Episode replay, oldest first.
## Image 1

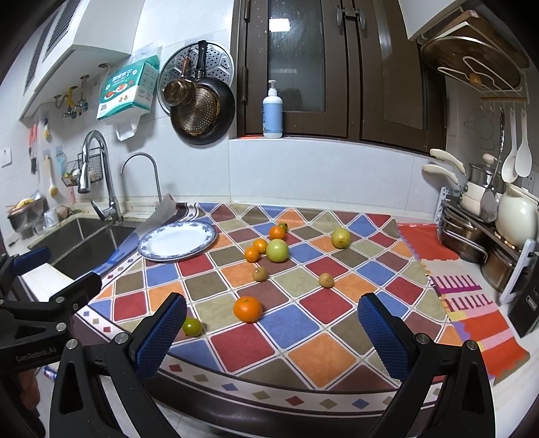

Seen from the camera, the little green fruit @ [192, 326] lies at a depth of 24 centimetres.
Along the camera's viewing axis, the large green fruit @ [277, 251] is 41 centimetres out.
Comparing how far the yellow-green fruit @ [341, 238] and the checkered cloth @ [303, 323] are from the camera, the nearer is the checkered cloth.
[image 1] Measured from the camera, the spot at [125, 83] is 42 centimetres away.
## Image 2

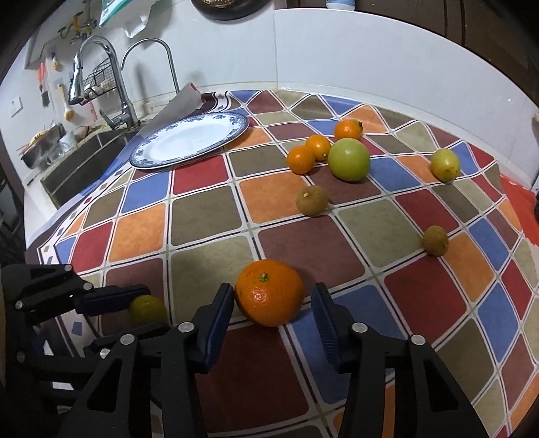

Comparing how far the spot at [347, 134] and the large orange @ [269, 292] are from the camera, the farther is the spot at [347, 134].
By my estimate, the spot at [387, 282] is 14 centimetres from the camera.
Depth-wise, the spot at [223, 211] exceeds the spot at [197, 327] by 11 centimetres.
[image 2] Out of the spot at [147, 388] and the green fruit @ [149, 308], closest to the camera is the spot at [147, 388].
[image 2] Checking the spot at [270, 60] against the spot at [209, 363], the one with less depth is the spot at [209, 363].
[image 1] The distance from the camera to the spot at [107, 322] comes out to 24 centimetres.
